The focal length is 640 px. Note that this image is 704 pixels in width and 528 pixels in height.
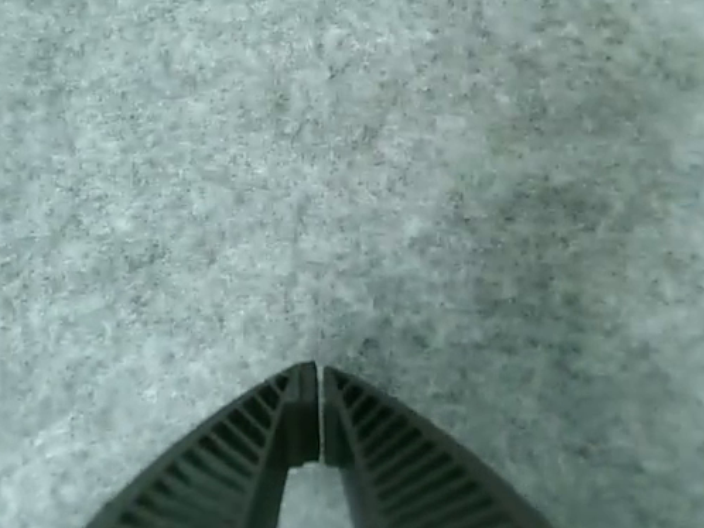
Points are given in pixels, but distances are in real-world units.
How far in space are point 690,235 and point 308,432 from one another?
101 millimetres

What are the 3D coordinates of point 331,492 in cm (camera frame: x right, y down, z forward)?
(-0.5, 5.1, 14.3)

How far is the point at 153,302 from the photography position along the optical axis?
155mm

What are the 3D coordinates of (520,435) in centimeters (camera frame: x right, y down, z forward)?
(3.8, 3.9, 14.3)

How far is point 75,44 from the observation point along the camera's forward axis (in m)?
0.17

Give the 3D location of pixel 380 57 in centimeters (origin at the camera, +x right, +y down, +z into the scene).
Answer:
(0.8, -5.4, 16.6)

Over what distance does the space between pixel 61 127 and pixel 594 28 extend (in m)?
0.14

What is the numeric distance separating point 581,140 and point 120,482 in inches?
5.36

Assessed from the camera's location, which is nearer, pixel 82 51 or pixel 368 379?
pixel 368 379

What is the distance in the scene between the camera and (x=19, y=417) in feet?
0.49

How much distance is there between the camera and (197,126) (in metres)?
0.17

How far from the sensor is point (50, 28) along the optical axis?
17.4 cm

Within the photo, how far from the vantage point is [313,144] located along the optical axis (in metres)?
0.16

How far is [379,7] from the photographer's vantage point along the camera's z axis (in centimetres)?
17.0

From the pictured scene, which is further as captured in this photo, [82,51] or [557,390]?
[82,51]

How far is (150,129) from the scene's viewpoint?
0.542 feet

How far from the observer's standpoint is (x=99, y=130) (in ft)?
0.55

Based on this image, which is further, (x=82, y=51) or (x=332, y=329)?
(x=82, y=51)

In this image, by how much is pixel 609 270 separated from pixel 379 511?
0.09 meters

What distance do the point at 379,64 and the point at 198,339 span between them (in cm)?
8.3

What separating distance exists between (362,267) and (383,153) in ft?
0.10
